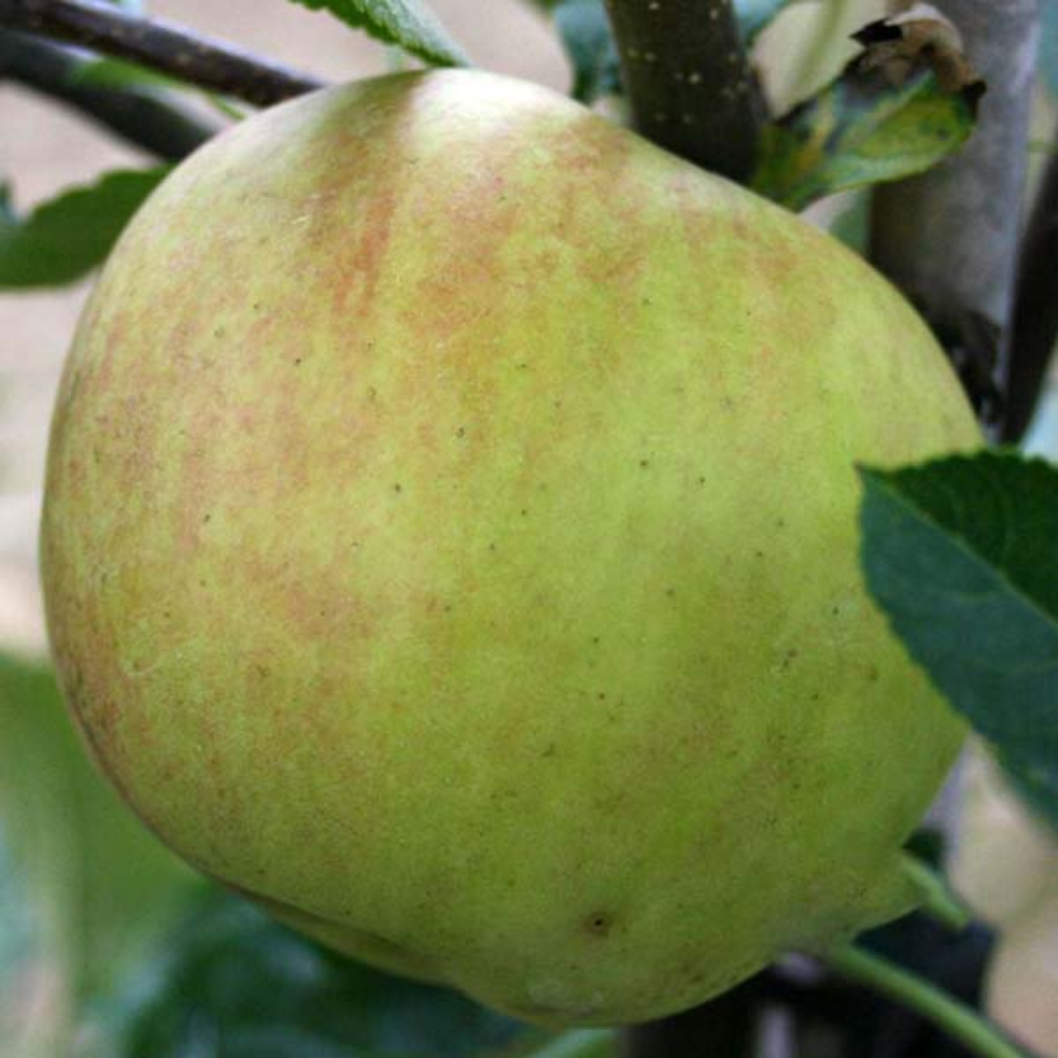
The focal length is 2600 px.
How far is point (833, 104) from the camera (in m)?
0.251
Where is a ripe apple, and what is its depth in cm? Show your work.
Location: (494, 545)
Edges: (198, 157), (797, 947)
Apparent size = √((797 − 198)² + (947 − 157)²) = 991 px
Physical size ≈ 8.4 cm
Depth = focal length × physical size ÷ apparent size = 2600 × 8.4 ÷ 991 = 22.0 cm
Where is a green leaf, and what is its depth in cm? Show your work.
Location: (859, 136)
Edges: (757, 170), (970, 101)
Apparent size = √((970 − 757)² + (170 − 101)²) = 224 px
Physical size ≈ 2.1 cm
Depth = focal length × physical size ÷ apparent size = 2600 × 2.1 ÷ 224 = 24.4 cm
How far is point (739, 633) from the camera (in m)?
0.217
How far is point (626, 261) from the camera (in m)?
0.222
